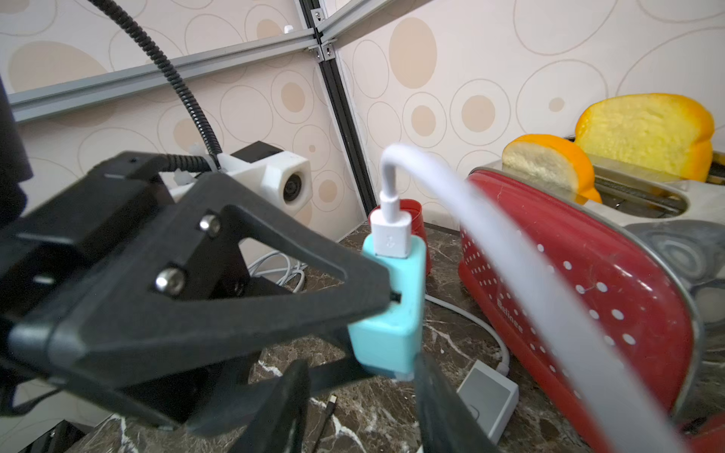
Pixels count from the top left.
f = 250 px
Relative to the camera, the surface at <580, 157> sits at a depth of 19 centimeters.
Relative to the camera, the surface at <568, 107> sits at a depth of 34 centimeters.
Relative to the camera, the surface at <397, 435> sits at a depth of 28 centimeters.
Relative to the camera, the surface at <176, 258> sits at a depth of 7 centimeters.
Relative to the camera, the surface at <462, 81> sits at a depth of 43 centimeters.
Relative to the camera, the surface at <477, 108> sits at a depth of 43 centimeters.
The depth of the surface at <636, 26> is 27 centimeters.
